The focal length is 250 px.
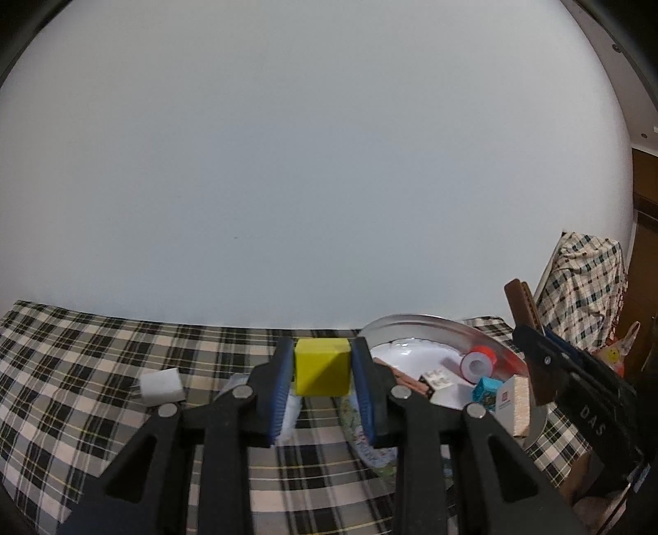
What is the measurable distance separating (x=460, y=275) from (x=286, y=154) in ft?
1.276

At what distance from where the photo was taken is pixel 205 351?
0.999ft

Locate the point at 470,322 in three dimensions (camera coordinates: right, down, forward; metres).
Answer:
(0.339, 0.092, 0.498)

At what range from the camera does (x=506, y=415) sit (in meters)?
0.198

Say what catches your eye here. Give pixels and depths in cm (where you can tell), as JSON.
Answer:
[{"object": "red tape roll", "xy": [477, 362], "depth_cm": 29.6}, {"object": "brown bar", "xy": [405, 377], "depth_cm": 24.8}, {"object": "yellow cube", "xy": [323, 366], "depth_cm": 11.2}, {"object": "round tin", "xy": [411, 323], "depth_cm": 36.2}, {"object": "plaid cloth", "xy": [82, 371]}, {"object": "white charger", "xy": [161, 387], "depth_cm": 20.5}]

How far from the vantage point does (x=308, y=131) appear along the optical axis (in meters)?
0.288

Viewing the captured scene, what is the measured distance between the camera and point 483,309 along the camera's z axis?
51.6 cm

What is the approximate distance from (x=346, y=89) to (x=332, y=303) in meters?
0.324

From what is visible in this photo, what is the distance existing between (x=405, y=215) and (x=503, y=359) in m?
0.276

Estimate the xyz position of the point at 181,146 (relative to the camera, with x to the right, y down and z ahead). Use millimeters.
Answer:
(-183, -178, 258)

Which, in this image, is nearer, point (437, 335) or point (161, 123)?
point (161, 123)

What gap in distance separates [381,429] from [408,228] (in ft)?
1.179

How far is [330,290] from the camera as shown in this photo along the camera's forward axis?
0.390m

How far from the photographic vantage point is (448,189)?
36.5 centimetres

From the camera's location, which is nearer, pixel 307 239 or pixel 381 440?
pixel 381 440

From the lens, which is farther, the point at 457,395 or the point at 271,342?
the point at 271,342

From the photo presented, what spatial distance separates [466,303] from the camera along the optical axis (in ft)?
1.603

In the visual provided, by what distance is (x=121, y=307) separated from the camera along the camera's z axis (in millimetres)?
311
